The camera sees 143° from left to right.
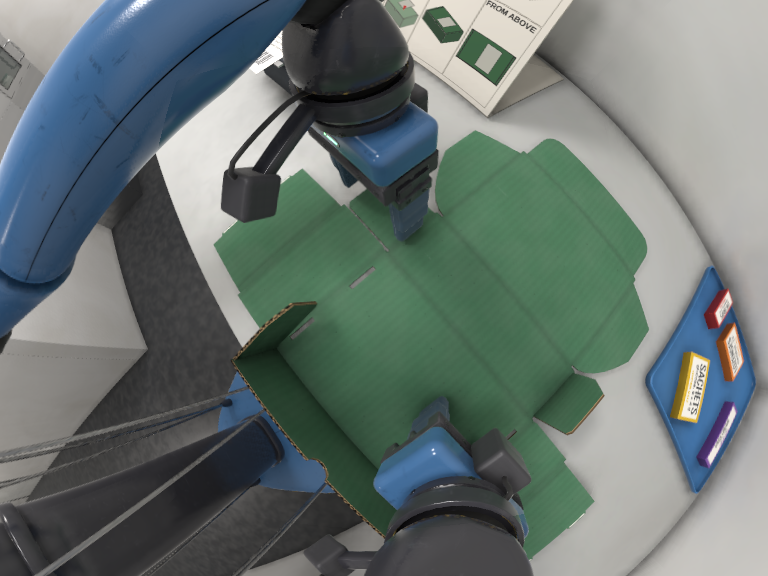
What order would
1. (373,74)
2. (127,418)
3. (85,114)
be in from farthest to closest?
(127,418) > (373,74) > (85,114)

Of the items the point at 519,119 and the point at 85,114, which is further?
the point at 519,119

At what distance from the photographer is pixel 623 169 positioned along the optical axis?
316 millimetres

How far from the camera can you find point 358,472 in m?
0.240

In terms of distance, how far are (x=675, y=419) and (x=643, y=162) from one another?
1.212 feet

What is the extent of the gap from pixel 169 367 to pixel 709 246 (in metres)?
1.819

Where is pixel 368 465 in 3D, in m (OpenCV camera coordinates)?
(-0.015, 0.169, 0.259)

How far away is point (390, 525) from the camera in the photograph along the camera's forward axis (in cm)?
11.7

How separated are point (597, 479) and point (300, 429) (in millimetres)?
336

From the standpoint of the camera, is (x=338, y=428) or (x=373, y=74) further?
(x=338, y=428)

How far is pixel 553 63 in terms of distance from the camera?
354 millimetres

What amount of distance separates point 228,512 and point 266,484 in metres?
0.565

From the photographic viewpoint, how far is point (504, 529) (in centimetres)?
10.2

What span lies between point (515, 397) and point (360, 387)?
0.503 feet

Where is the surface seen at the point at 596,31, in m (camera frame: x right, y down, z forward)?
(0.297, -0.358, 0.245)

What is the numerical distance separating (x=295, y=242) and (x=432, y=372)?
0.191 metres

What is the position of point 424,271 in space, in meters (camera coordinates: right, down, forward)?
(0.040, -0.016, 0.299)

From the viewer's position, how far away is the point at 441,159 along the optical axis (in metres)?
0.325

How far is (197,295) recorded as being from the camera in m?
1.226

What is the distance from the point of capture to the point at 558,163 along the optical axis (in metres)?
0.316

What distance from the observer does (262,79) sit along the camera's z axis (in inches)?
14.53

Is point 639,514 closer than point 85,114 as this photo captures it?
No

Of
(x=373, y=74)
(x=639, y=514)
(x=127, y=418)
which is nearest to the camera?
(x=373, y=74)
